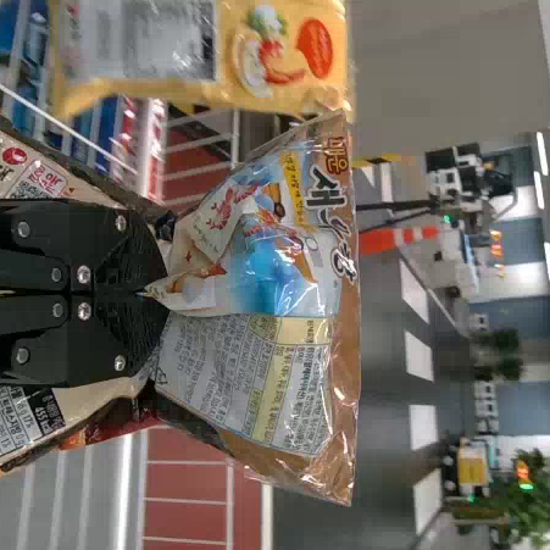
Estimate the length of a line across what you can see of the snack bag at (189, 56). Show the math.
Physical size: about 21.9 cm
Endpoints: (56, 59), (346, 54)
Size in pixels = sqrt((346 - 56)^2 + (59 - 54)^2) = 290 px
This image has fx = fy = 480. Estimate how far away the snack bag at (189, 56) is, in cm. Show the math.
Depth = focal length * physical size / size in pixels = 480 * 21.9 / 290 = 36.2 cm
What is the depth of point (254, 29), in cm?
36.3
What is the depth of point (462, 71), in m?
1.89
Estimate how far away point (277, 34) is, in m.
0.37
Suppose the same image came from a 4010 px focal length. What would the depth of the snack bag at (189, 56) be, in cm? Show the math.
Depth = focal length * physical size / size in pixels = 4010 * 21.9 / 290 = 302.8 cm
